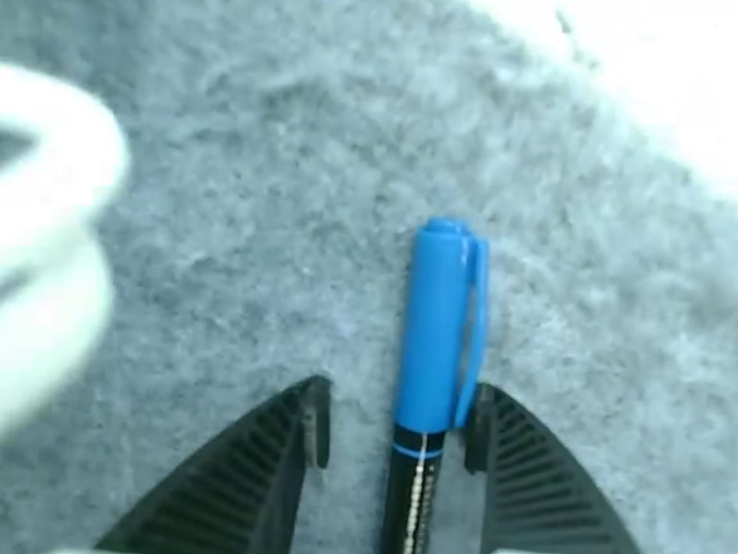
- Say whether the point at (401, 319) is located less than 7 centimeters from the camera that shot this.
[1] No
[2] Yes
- 1
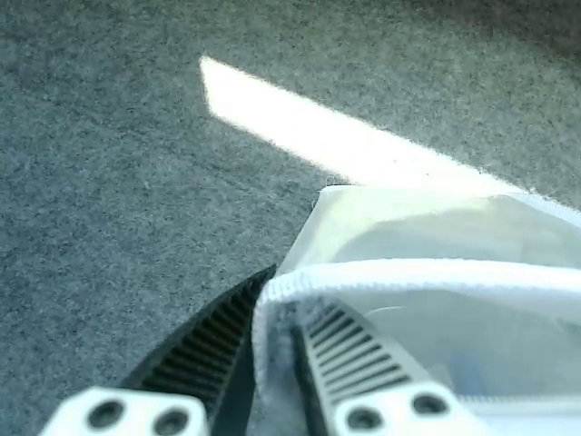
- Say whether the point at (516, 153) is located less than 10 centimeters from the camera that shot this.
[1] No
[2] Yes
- 1
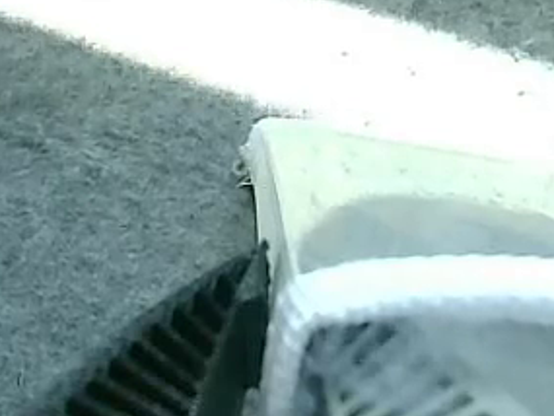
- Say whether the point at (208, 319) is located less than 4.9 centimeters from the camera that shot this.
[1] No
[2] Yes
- 1
